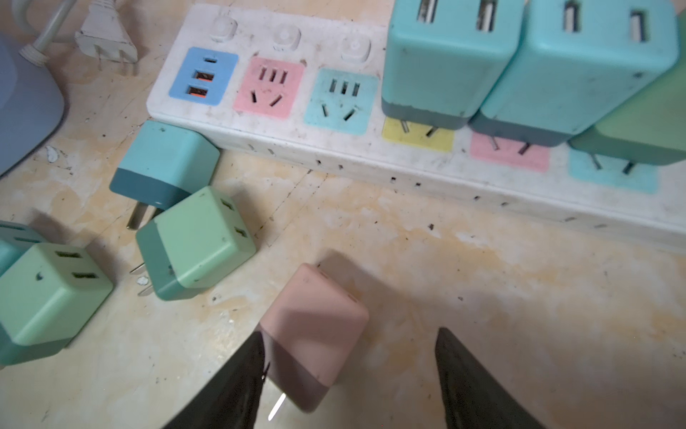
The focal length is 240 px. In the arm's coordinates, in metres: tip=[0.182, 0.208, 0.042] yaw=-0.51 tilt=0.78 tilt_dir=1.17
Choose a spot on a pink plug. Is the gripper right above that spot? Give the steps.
Pink plug: pixel (313, 335)
Going straight down, the gripper lands at: (348, 344)
Error right in the image ≈ -0.015 m
Error up in the image ≈ 0.003 m
Image right, in the arm's axes = (cos(yaw), sin(yaw)) = (cos(-0.51), sin(-0.51)) = (0.873, -0.488)
Image up, in the arm's axes = (-sin(yaw), cos(yaw)) = (0.488, 0.873)
Move = error right · image right + error up · image up = -0.015 · (0.873, -0.488) + 0.003 · (0.488, 0.873) = (-0.012, 0.010) m
Goal = tip + move = (0.182, 0.208) + (-0.012, 0.010) = (0.170, 0.218) m
Distance to move = √((-0.012)² + 0.010²) = 0.016 m
Lined up (within 0.02 m)? 0.016 < 0.02, so yes
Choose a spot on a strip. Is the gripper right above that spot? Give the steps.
Strip: pixel (334, 149)
Going straight down, the gripper lands at: (348, 344)
Error right in the image ≈ -0.008 m
Error up in the image ≈ 0.085 m
Image right, in the arm's axes = (cos(yaw), sin(yaw)) = (cos(-0.51), sin(-0.51)) = (0.873, -0.488)
Image up, in the arm's axes = (-sin(yaw), cos(yaw)) = (0.488, 0.873)
Move = error right · image right + error up · image up = -0.008 · (0.873, -0.488) + 0.085 · (0.488, 0.873) = (0.034, 0.078) m
Goal = tip + move = (0.182, 0.208) + (0.034, 0.078) = (0.216, 0.286) m
Distance to move = √(0.034² + 0.078²) = 0.085 m
Lined up (within 0.02 m)? 0.085 ≥ 0.02, so no
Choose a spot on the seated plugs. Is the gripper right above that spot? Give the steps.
Seated plugs: pixel (520, 67)
Going straight down, the gripper lands at: (348, 344)
Error right in the image ≈ 0.063 m
Error up in the image ≈ 0.088 m
Image right, in the arm's axes = (cos(yaw), sin(yaw)) = (cos(-0.51), sin(-0.51)) = (0.873, -0.488)
Image up, in the arm's axes = (-sin(yaw), cos(yaw)) = (0.488, 0.873)
Move = error right · image right + error up · image up = 0.063 · (0.873, -0.488) + 0.088 · (0.488, 0.873) = (0.098, 0.046) m
Goal = tip + move = (0.182, 0.208) + (0.098, 0.046) = (0.280, 0.254) m
Distance to move = √(0.098² + 0.046²) = 0.108 m
Lined up (within 0.02 m)? 0.108 ≥ 0.02, so no
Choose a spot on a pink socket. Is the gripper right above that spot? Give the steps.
Pink socket: pixel (268, 86)
Going straight down, the gripper lands at: (348, 344)
Error right in the image ≈ -0.045 m
Error up in the image ≈ 0.121 m
Image right, in the arm's axes = (cos(yaw), sin(yaw)) = (cos(-0.51), sin(-0.51)) = (0.873, -0.488)
Image up, in the arm's axes = (-sin(yaw), cos(yaw)) = (0.488, 0.873)
Move = error right · image right + error up · image up = -0.045 · (0.873, -0.488) + 0.121 · (0.488, 0.873) = (0.020, 0.128) m
Goal = tip + move = (0.182, 0.208) + (0.020, 0.128) = (0.202, 0.336) m
Distance to move = √(0.020² + 0.128²) = 0.130 m
Lined up (within 0.02 m)? 0.130 ≥ 0.02, so no
